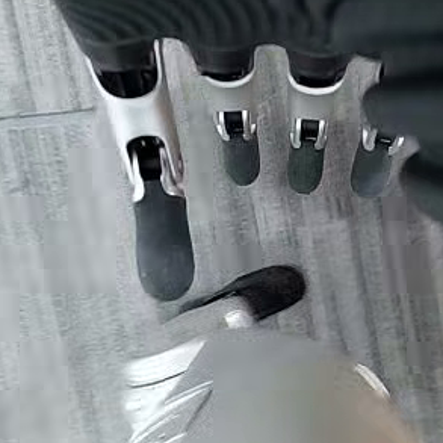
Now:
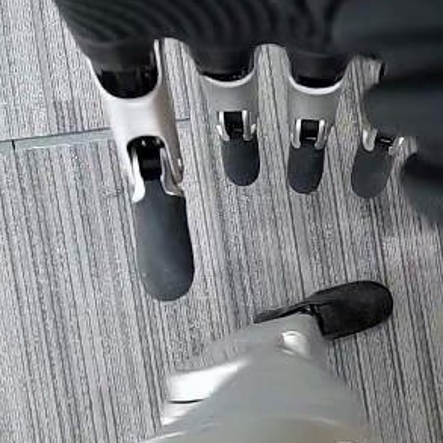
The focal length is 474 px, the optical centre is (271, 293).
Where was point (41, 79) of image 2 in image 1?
out of view
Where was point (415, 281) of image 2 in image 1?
[325, 265]
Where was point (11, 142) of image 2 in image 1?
out of view
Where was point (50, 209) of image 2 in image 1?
out of view
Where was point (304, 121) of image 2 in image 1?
on the gripper
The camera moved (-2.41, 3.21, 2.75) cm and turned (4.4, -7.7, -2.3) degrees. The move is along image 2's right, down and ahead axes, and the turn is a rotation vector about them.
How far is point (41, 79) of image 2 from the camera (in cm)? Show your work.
Match in image 1: out of view, so can't triangulate
Depth ~ 61.9 cm
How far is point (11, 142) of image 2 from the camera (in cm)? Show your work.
Match in image 1: out of view, so can't triangulate
Depth ~ 61.9 cm
